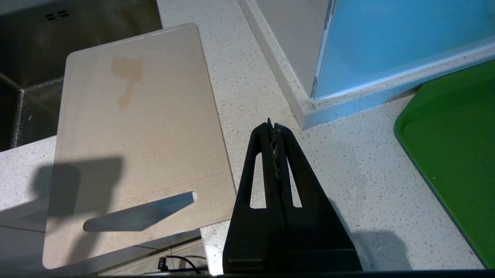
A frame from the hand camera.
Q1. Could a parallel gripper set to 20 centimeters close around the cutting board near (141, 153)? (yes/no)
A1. No.

